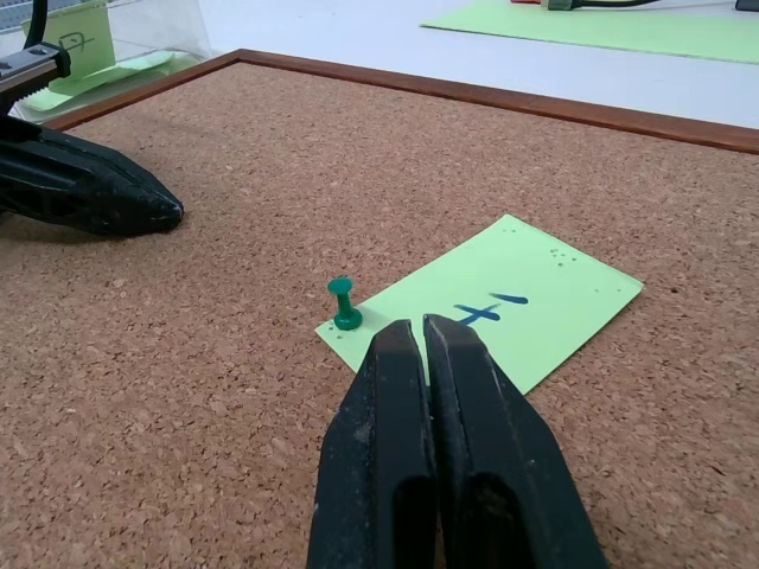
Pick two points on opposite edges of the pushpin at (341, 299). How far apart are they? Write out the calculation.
Real span ≈ 1.4 cm
Edges: (335, 279), (351, 329)
Span in pixels = √((351 - 335)² + (329 - 279)²) = 52 px
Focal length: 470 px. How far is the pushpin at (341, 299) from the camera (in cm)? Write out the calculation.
Depth = focal length × real span / span in pixels = 470 × 1.4 / 52 = 12.7 cm
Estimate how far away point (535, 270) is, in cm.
13.5
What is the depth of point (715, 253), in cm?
13.4
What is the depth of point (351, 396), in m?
0.076
